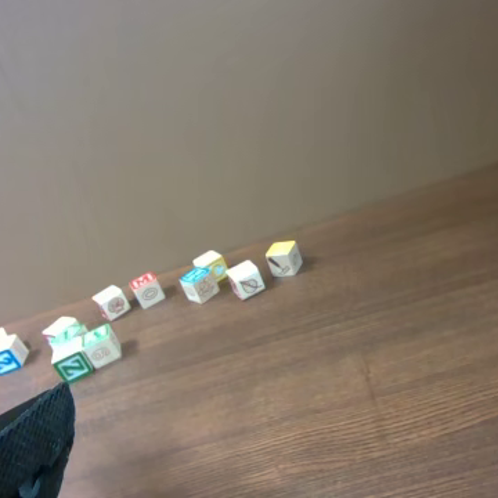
Where does the pale wooden cube seen at (246, 282) sit, left or right, with respect to the gripper?

left

Tell me how much farther the gripper must advance to line up with the pale wooden cube seen at (246, 282). I need it in millimetres. A rough figure will do. Digits only.

371

